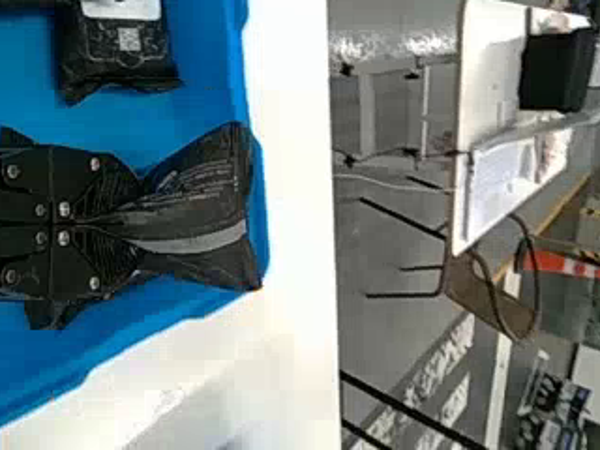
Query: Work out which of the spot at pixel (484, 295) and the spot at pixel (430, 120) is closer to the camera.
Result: the spot at pixel (484, 295)
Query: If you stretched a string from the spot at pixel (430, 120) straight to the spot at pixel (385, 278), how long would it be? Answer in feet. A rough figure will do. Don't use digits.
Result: three feet
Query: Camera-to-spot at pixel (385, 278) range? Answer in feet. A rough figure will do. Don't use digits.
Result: eight feet
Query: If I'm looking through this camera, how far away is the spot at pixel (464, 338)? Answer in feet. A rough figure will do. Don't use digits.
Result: twelve feet
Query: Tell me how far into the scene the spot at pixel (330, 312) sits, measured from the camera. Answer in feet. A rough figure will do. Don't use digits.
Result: two feet
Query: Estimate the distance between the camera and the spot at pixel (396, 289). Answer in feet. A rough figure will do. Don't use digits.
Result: eight feet
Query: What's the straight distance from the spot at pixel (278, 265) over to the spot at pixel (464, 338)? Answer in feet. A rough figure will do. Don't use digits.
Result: twelve feet
